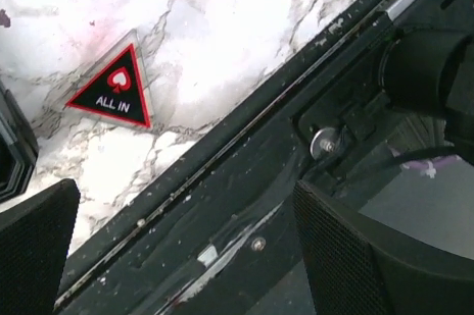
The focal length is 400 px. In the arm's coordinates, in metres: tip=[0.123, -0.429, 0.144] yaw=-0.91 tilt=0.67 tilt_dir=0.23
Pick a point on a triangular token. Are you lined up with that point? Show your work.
Triangular token: pixel (113, 95)
Spot straight below the gripper: (132, 119)
Offset right in the picture ~ -0.011 m
Offset up in the picture ~ 0.016 m
Picture right, in the arm's axes = (cos(yaw), sin(yaw)) = (cos(-0.91), sin(-0.91)) = (0.614, -0.790)
Picture up, in the arm's axes = (-sin(yaw), cos(yaw)) = (0.790, 0.614)
Move = offset right * picture right + offset up * picture up = -0.011 * (0.614, -0.790) + 0.016 * (0.790, 0.614) = (0.006, 0.019) m
New position = tip + move = (0.123, -0.429) + (0.006, 0.019) = (0.129, -0.410) m
Length of the move = sqrt(0.006**2 + 0.019**2) = 0.01992 m
Lined up (within 0.02 m)? 0.01992 < 0.02, so yes
